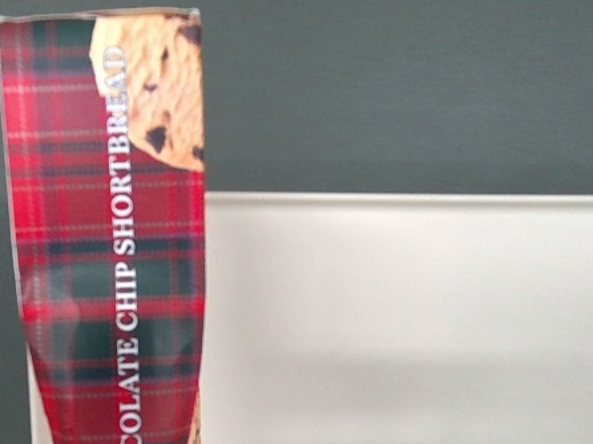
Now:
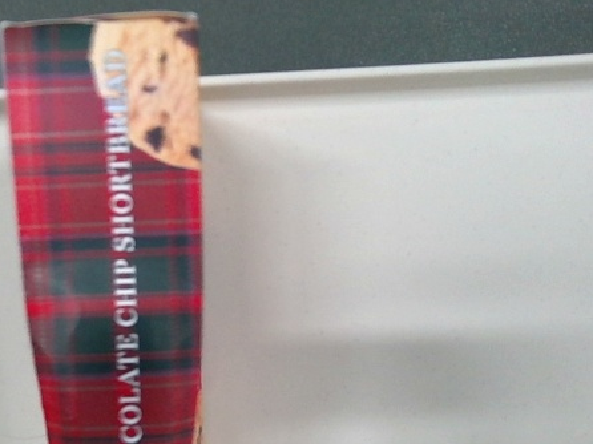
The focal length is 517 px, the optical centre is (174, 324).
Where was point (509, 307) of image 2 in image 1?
[403, 340]
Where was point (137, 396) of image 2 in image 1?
moved
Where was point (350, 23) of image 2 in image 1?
[310, 156]
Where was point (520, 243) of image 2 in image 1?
[410, 300]
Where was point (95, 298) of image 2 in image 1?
moved
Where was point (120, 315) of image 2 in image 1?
moved
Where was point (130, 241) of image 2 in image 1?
moved
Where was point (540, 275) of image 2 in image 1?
[422, 320]
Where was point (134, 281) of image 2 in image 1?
moved
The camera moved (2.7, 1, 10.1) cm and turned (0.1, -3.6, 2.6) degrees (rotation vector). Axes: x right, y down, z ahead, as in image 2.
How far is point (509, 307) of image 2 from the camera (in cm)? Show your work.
Same point in image 1: (403, 340)
Lens distortion: small
Corrected for the turn = (403, 340) rotated by (-0.1, 3.6, -2.6) degrees = (444, 330)
Parallax in x = 444 − 509 = -65 px
Pixels from centre = 444 − 174 = 270 px
Depth = (focal length × move right − pixels from centre × move ahead) / parallax = (517 × 2.7 − 270 × 10.1) / (-65) = (1395.9 − 2727) / (-65) = -1331.1 / (-65) = 20.5 cm
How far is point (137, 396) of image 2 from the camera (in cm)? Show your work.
Same point in image 1: it moved, so can't triangulate
Estimated depth ≈ 11.2 cm
